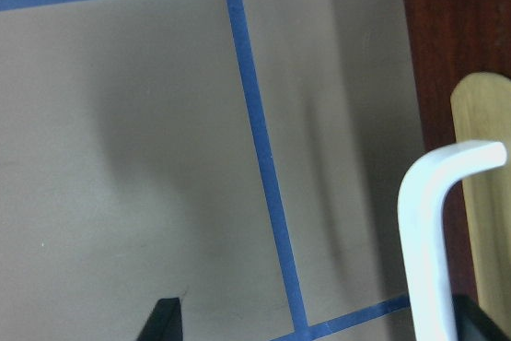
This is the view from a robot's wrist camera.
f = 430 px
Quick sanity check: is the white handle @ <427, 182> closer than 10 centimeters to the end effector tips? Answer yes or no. yes
